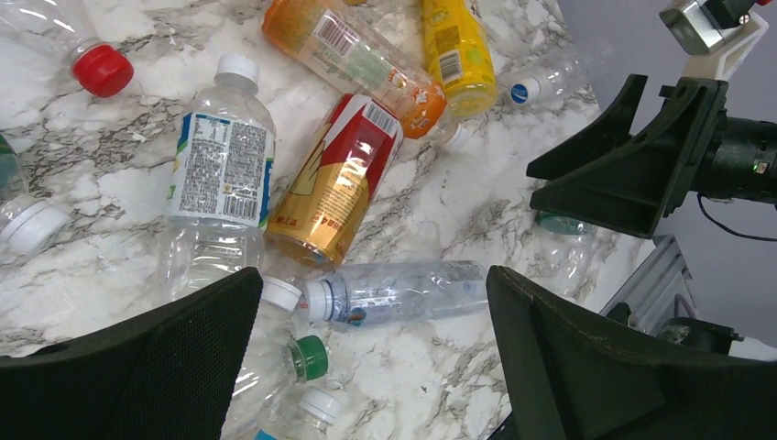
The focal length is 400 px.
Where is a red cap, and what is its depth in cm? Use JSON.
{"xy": [103, 71], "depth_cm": 25.0}
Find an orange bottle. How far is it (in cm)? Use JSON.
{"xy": [314, 29], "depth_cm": 32.5}
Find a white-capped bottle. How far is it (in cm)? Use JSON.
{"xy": [212, 243], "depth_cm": 25.0}
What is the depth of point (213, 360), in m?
0.108
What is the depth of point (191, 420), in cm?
9.7
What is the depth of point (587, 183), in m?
0.275
